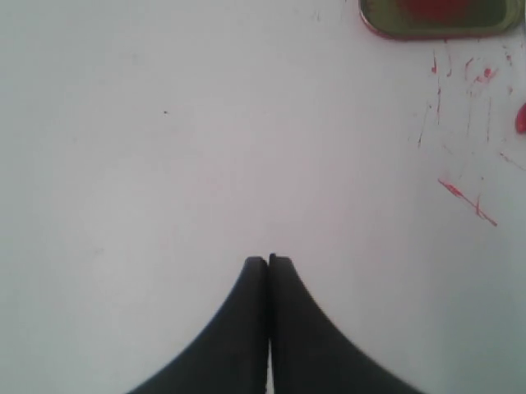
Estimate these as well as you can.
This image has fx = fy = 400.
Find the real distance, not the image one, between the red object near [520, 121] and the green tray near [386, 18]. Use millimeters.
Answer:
about 129 millimetres
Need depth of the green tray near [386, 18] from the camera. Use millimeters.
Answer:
about 322 millimetres
